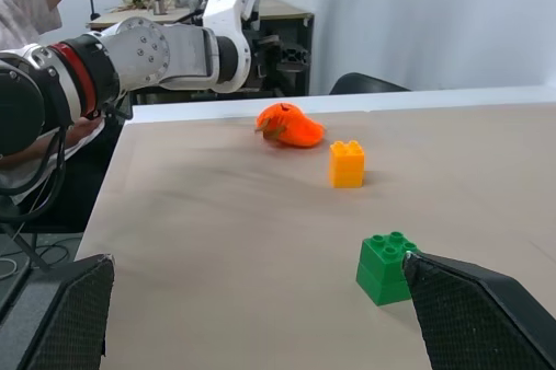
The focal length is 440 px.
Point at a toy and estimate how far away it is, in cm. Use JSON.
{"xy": [381, 278], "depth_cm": 29.1}
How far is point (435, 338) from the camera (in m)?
0.089
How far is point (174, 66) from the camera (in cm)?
41.4
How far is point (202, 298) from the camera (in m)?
0.317
